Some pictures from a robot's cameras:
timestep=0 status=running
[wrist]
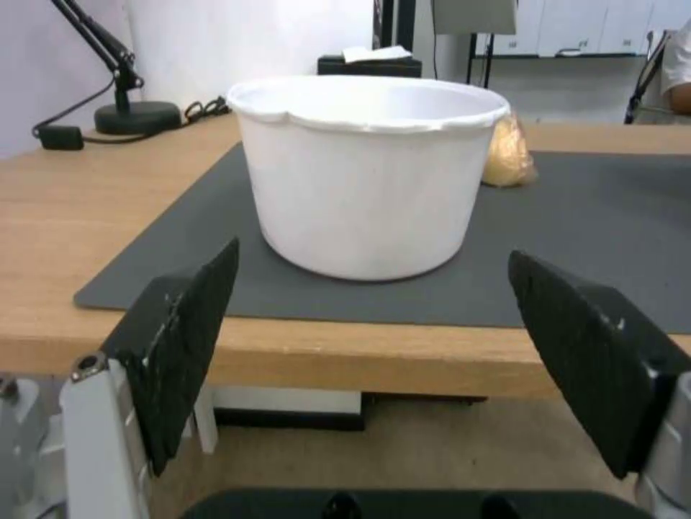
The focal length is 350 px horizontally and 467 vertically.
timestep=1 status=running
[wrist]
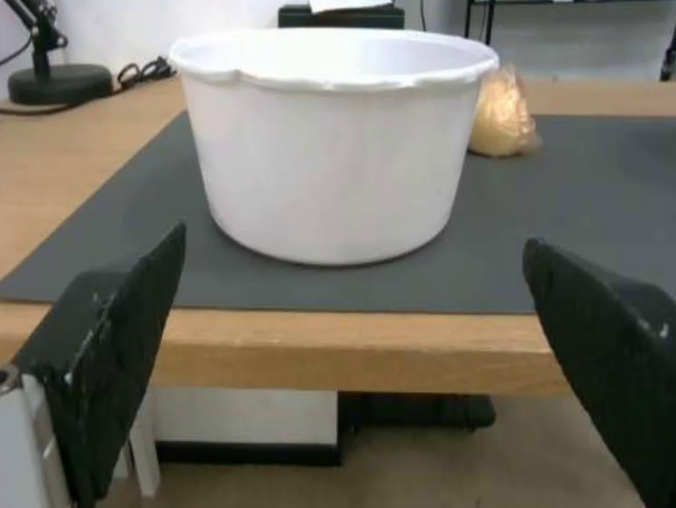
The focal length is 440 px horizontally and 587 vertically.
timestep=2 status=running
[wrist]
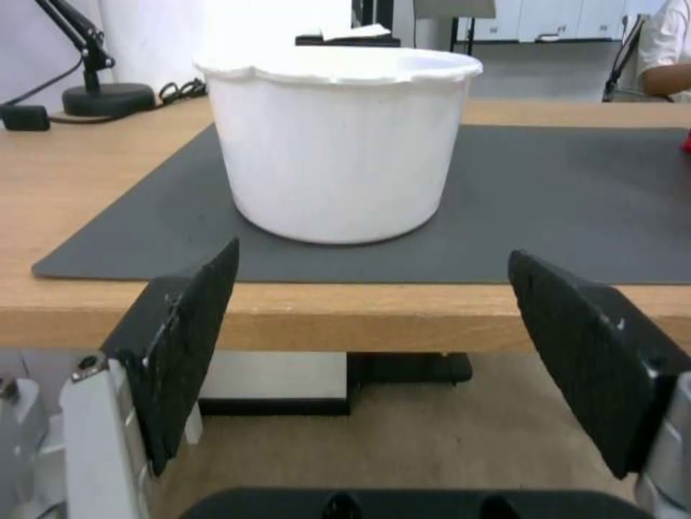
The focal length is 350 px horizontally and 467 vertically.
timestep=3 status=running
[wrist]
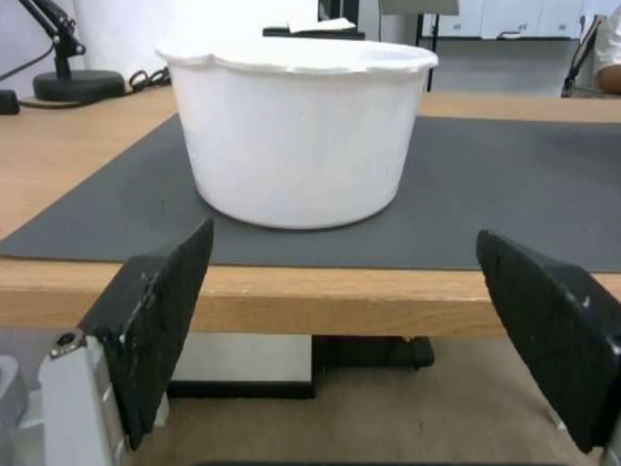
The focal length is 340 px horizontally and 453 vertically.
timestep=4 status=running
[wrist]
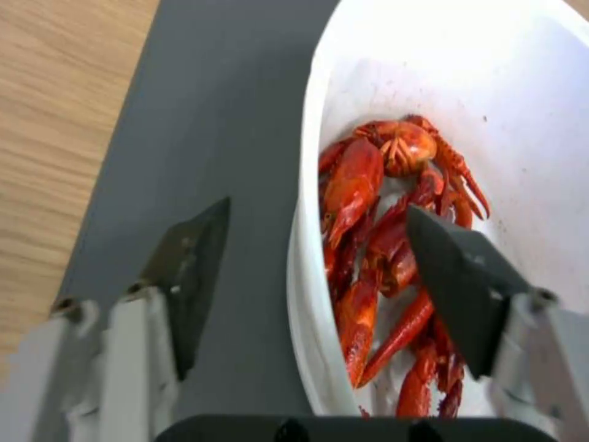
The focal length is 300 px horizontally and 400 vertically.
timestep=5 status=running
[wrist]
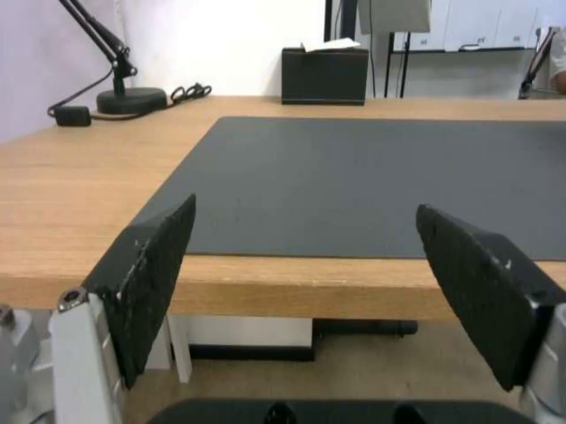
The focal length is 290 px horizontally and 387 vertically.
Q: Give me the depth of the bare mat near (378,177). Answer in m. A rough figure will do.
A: Roughly 0.34 meters.
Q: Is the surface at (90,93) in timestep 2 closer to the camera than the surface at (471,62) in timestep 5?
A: Yes.
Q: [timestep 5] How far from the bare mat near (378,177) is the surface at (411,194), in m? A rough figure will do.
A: Roughly 0.04 meters.
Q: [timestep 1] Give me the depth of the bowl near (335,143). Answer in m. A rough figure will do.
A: Roughly 0.25 meters.
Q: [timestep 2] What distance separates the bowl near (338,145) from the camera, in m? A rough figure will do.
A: Roughly 0.23 meters.
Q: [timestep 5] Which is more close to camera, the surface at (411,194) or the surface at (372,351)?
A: The surface at (411,194).
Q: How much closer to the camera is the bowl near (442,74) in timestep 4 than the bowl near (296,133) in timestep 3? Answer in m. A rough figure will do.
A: 0.04 meters.
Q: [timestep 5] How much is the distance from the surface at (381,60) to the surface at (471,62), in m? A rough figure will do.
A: Roughly 0.93 meters.
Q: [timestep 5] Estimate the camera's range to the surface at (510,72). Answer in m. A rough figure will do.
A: Roughly 2.87 meters.
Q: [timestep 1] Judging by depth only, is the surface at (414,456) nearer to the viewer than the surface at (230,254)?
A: No.
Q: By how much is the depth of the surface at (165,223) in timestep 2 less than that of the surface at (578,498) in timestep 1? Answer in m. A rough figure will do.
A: 0.81 meters.
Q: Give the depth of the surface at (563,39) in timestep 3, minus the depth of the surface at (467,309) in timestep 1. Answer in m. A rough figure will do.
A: 2.52 meters.
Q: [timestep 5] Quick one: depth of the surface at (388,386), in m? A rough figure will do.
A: Roughly 1.03 meters.
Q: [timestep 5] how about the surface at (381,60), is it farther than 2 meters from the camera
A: Yes.
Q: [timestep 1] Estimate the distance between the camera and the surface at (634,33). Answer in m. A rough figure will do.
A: Roughly 2.99 meters.
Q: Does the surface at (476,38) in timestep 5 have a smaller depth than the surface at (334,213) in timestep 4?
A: No.
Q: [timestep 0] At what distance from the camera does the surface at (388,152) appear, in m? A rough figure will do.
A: Roughly 0.22 meters.
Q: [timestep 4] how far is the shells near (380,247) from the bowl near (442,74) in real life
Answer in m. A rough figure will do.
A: Roughly 0.10 meters.
